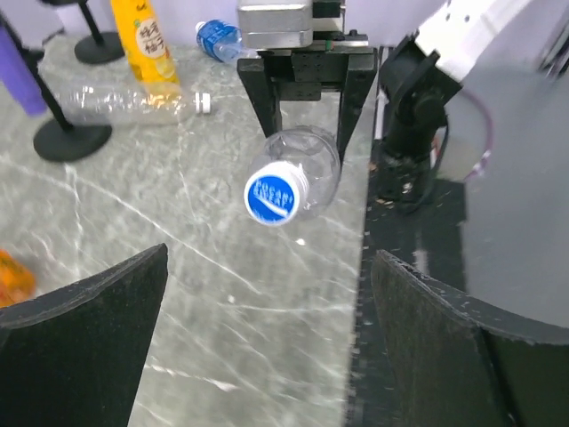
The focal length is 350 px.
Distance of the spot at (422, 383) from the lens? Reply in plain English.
The depth of the spot at (422, 383) is 0.096m.
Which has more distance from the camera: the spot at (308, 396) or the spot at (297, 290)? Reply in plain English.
Between the spot at (297, 290) and the spot at (308, 396), the greater distance from the camera belongs to the spot at (297, 290).
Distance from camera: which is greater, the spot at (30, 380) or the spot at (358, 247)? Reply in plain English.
Of the spot at (30, 380) and the spot at (358, 247), the more distant from the viewpoint is the spot at (358, 247).
